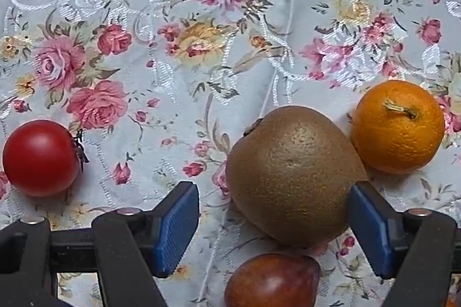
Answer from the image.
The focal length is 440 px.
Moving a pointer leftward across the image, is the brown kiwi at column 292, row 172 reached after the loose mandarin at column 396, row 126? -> yes
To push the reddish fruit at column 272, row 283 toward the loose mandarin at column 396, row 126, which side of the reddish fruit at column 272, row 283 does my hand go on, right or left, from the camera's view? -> left
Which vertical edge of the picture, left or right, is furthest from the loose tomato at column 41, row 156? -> right
